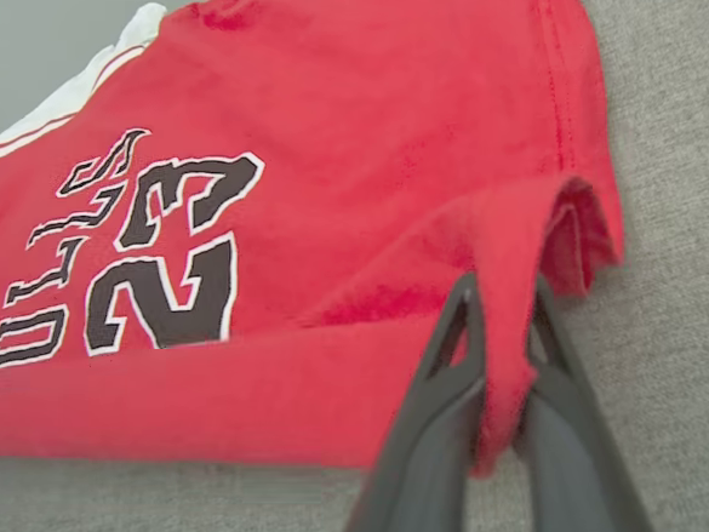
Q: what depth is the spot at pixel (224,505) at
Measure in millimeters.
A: 190 mm
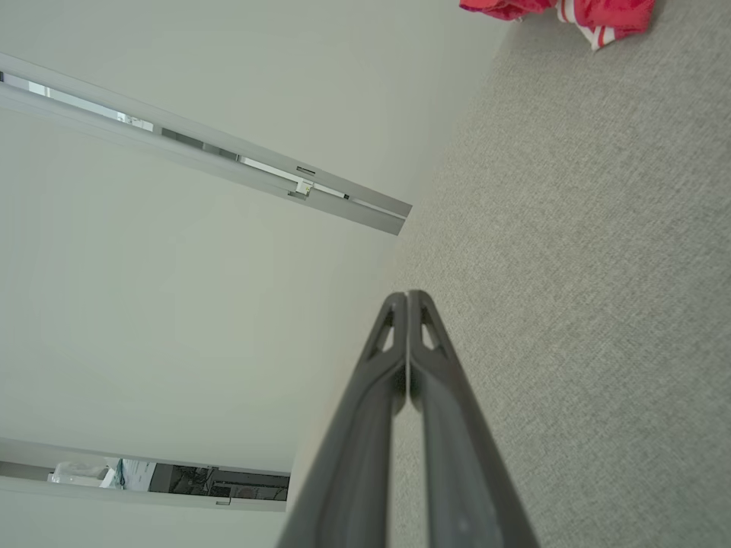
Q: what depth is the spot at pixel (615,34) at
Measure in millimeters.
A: 194 mm
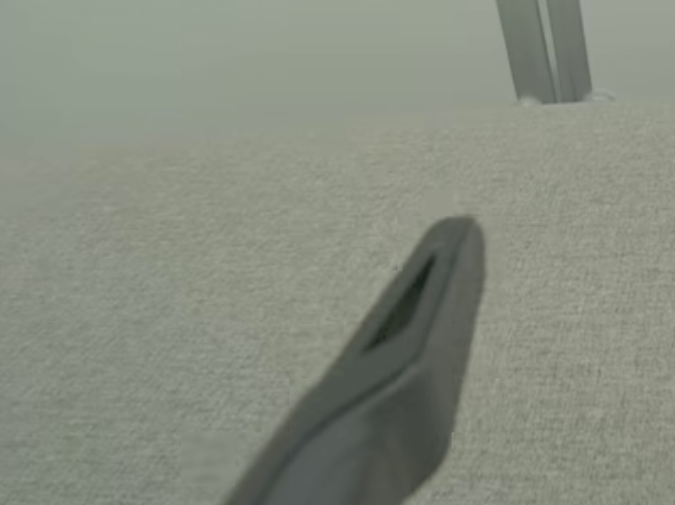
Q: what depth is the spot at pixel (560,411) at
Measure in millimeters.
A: 266 mm
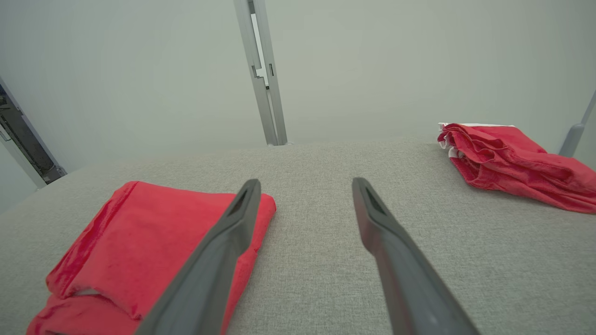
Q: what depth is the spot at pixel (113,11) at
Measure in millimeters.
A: 682 mm
